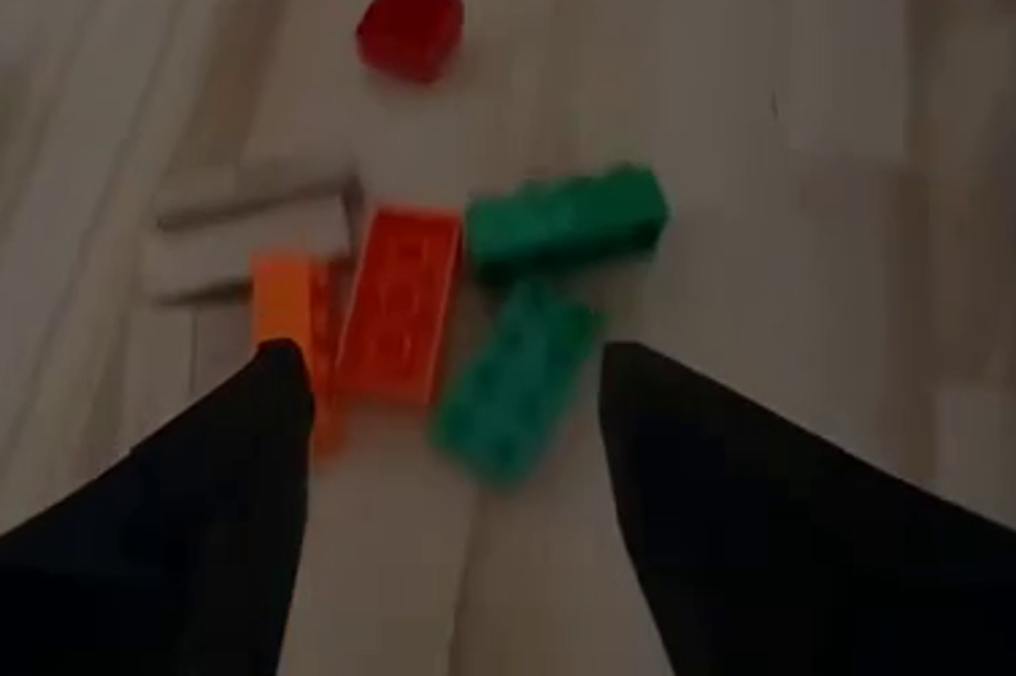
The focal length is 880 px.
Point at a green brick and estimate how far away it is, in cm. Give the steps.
Location: (506, 401)
Edge pixels: (465, 466), (573, 301)
Apparent size = sqrt((573 - 465)**2 + (466 - 301)**2) = 197 px
True size ~ 6.3 cm
Depth = focal length * true size / apparent size = 880 * 6.3 / 197 = 28.1 cm
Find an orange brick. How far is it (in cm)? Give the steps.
Location: (406, 279)
Edge pixels: (383, 399), (414, 213)
Apparent size = sqrt((414 - 383)**2 + (399 - 213)**2) = 189 px
True size ~ 6.5 cm
Depth = focal length * true size / apparent size = 880 * 6.5 / 189 = 30.3 cm
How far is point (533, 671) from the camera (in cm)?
26.0
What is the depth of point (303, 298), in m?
0.28
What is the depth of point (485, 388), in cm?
27.7
